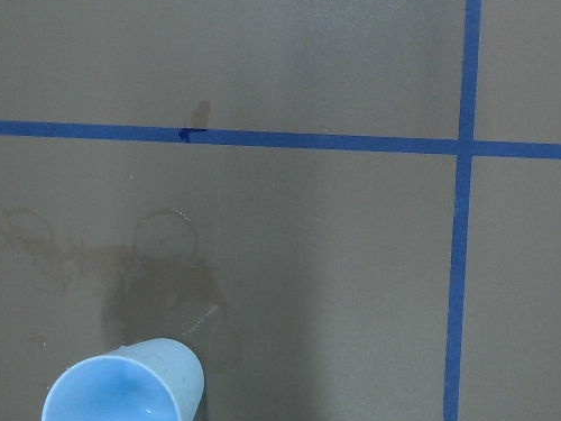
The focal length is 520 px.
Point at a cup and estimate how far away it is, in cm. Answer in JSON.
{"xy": [118, 412], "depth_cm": 33.6}
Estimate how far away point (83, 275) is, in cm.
36.1
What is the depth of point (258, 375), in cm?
35.6
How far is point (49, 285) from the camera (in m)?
0.362
